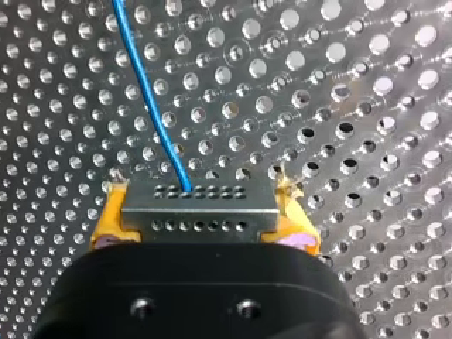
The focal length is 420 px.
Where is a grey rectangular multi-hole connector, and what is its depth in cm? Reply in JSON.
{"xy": [226, 212], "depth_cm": 11.2}
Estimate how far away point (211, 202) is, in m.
0.12
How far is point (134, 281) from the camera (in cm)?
7.9
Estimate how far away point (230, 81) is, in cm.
23.7
